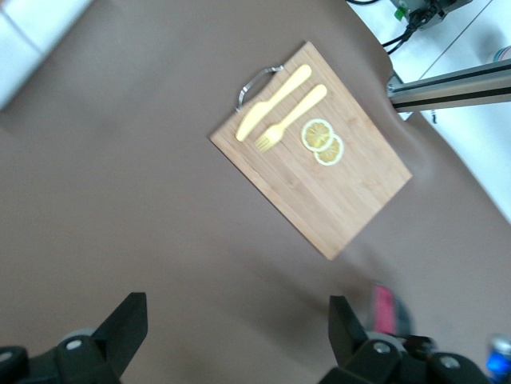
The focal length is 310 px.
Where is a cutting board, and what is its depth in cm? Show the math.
Pixel: (352, 199)
Edge pixels: (268, 200), (362, 108)
Apparent size = √((362 − 268)² + (200 − 108)²) = 132 px
Physical size ≈ 24.3 cm
Distance from the camera = focal length × physical size / apparent size = 310 × 24.3 / 132 = 57.1 cm
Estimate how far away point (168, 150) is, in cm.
51.6
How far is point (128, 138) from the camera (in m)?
0.499
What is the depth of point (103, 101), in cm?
48.2
